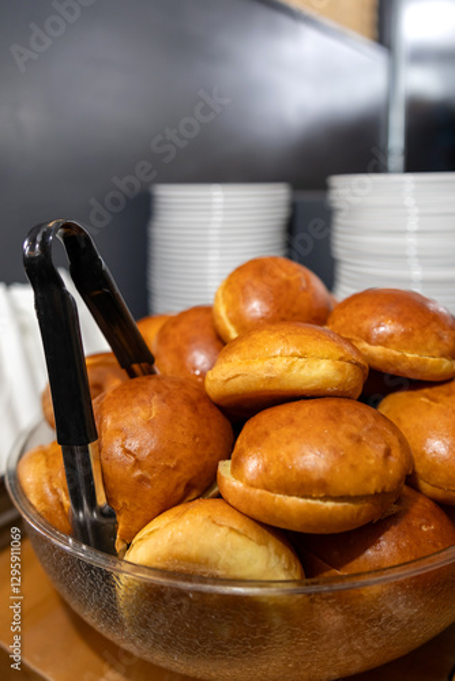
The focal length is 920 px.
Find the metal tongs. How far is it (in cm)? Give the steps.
Pixel: (72, 364)
Edge pixels: (67, 222), (100, 549)
Span in the image = √((100 − 67)² + (549 − 222)²) = 329 px
Actual span ≈ 18.4 cm
Distance = focal length × actual span ÷ span in the image = 920 × 18.4 ÷ 329 = 51.5 cm
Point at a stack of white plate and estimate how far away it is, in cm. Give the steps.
Pixel: (210, 237)
Edge pixels: (149, 278), (288, 185)
Span in the image = √((288 − 149)² + (278 − 185)²) = 167 px
Actual span ≈ 23.8 cm
Distance = focal length × actual span ÷ span in the image = 920 × 23.8 ÷ 167 = 131.1 cm
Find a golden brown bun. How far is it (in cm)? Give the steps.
Pixel: (316, 466)
Edge pixels: (218, 476), (410, 455)
Span in the image = √((410 − 218)² + (476 − 455)²) = 193 px
Actual span ≈ 10.3 cm
Distance = focal length × actual span ÷ span in the image = 920 × 10.3 ÷ 193 = 49.1 cm
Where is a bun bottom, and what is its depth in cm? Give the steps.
Pixel: (301, 507)
Edge pixels: (221, 495), (379, 516)
Span in the image = √((379 − 221)² + (516 − 495)²) = 159 px
Actual span ≈ 8.4 cm
Distance = focal length × actual span ÷ span in the image = 920 × 8.4 ÷ 159 = 48.6 cm
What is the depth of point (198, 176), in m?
1.582
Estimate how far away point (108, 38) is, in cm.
128.8
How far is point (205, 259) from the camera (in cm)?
129.7
